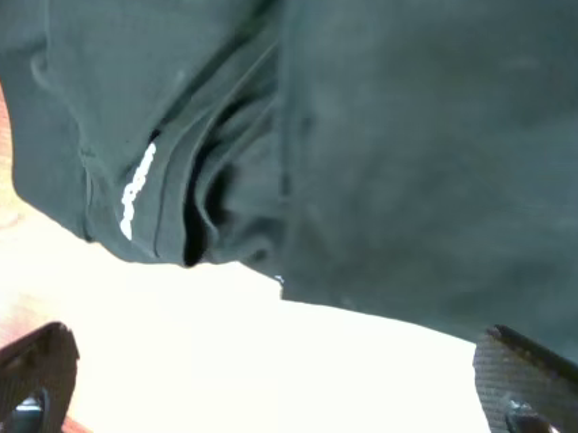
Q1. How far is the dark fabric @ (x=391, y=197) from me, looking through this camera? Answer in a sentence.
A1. It's 0.169 m away.

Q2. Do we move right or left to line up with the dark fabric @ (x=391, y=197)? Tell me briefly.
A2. Right for the dark fabric @ (x=391, y=197).

